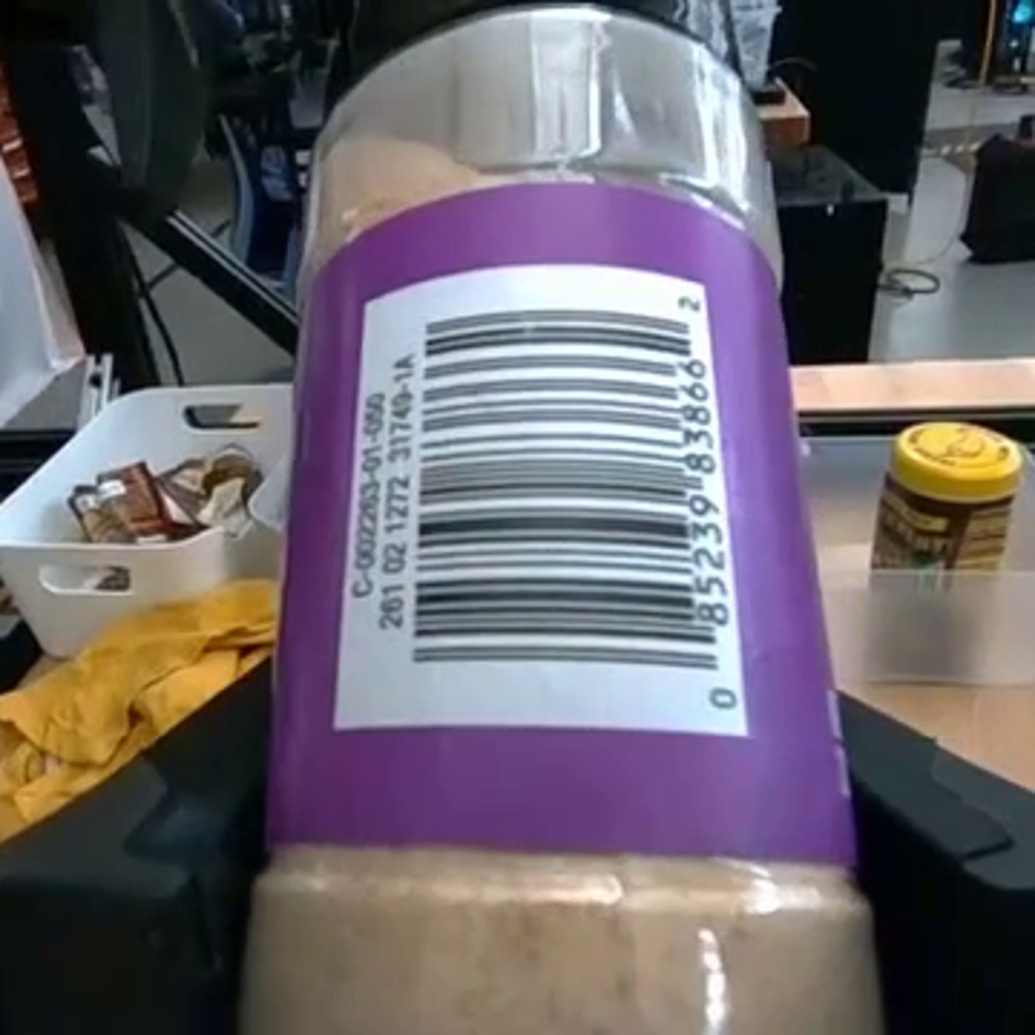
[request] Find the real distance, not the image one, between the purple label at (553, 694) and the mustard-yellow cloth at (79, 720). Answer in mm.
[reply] about 400 millimetres
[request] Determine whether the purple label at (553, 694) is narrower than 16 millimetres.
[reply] no
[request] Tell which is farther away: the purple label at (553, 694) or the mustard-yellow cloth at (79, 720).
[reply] the mustard-yellow cloth
